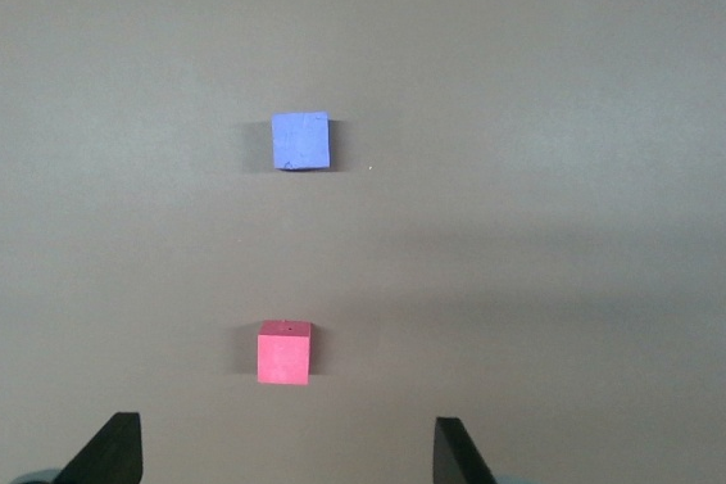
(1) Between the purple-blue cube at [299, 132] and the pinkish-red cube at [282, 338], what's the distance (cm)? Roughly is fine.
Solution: Best guess: 23 cm.
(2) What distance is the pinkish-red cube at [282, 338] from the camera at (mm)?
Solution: The pinkish-red cube at [282, 338] sits about 579 mm away.
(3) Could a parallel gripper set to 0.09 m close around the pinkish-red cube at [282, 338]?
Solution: Yep.
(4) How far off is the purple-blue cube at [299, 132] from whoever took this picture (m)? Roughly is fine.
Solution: Somewhere near 0.54 m.
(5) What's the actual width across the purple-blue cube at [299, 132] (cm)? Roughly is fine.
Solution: My estimate is 6 cm.
